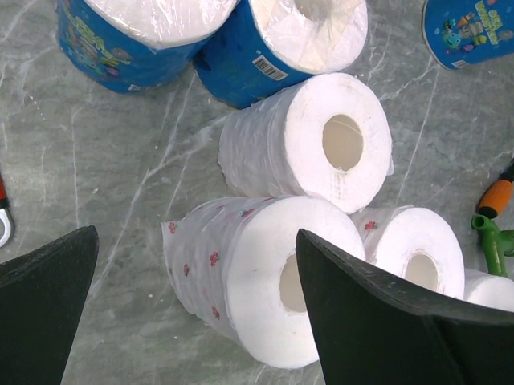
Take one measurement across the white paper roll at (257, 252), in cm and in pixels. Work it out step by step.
True span ~ 9.3 cm
Edges: (221, 333), (282, 197)
Span in the image = sqrt((282 - 221)**2 + (333 - 197)**2) = 149 px
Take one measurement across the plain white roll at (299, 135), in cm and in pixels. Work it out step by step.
True span ~ 13.9 cm
Edges: (225, 123), (391, 151)
Span in the image = sqrt((391 - 225)**2 + (151 - 123)**2) = 168 px
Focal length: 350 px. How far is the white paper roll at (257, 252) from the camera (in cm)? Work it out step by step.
Depth = focal length * true span / span in the image = 350 * 9.3 / 149 = 21.8 cm
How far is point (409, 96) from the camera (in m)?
0.432
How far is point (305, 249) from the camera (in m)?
0.133
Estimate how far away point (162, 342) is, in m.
0.296
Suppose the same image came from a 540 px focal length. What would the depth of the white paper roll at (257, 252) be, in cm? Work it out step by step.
Depth = focal length * true span / span in the image = 540 * 9.3 / 149 = 33.7 cm
